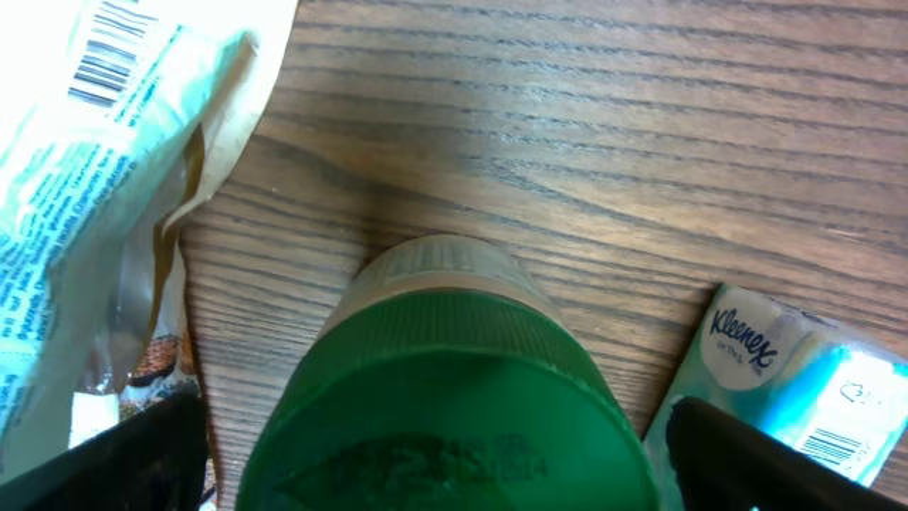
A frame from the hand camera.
Does the Kleenex pack appear on the right-hand side relative to the gripper? -> Yes.
How far must the fingertips go to be at the green-lidded plastic jar? Report lengths in centimetres. No need to be exact. Just the number. -> 4
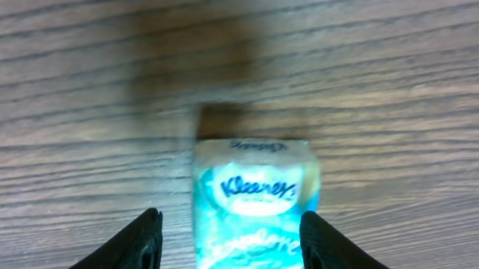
How far must the fingertips go to be at the small teal pack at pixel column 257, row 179? Report lengths in centimetres. No need to be exact. Just the number. -> 2
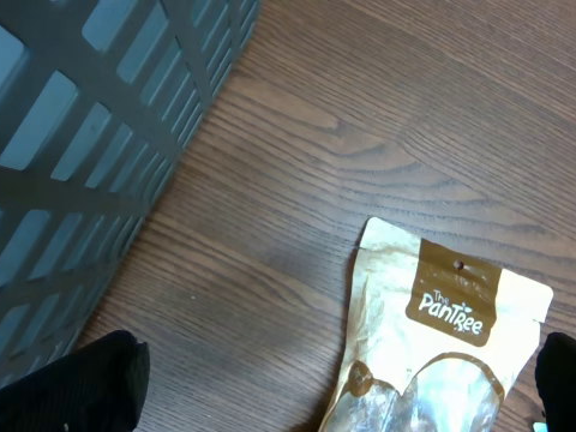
How far must the fingertips go to be at the packet? Report lengths in centimetres. No need to be exact. Just the number. -> 20
